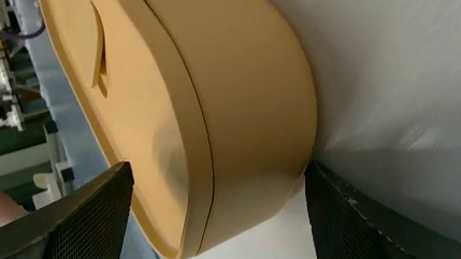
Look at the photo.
Q: Robot self-check: advance 50 mm in gripper direction; still short of the lid? Write 1 for yes and 0 for no.
A: 0
Q: Operator question: is the lid on the right of the gripper? Write 1 for yes and 0 for no.
A: 0
